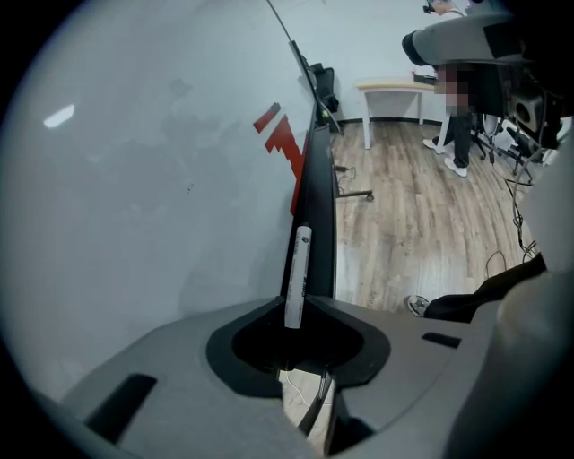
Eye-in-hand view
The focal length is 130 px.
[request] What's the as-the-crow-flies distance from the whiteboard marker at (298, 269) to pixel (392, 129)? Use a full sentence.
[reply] The whiteboard marker at (298, 269) and pixel (392, 129) sit about 266.7 centimetres from each other.
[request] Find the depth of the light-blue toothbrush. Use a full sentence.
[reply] The camera can't see the light-blue toothbrush from here.
